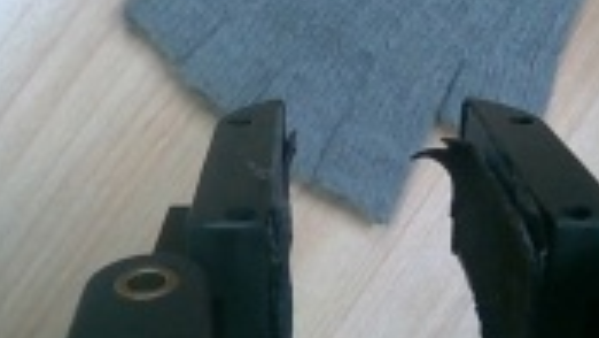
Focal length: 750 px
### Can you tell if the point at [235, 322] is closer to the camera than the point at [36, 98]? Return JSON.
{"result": true}

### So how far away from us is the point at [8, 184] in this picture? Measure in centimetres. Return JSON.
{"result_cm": 19.5}

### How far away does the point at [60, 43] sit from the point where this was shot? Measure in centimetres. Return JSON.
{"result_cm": 20.4}

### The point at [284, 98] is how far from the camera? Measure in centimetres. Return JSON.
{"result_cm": 21.1}

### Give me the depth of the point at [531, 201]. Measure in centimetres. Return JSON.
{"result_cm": 8.5}

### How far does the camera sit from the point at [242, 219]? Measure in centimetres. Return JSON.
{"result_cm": 8.4}

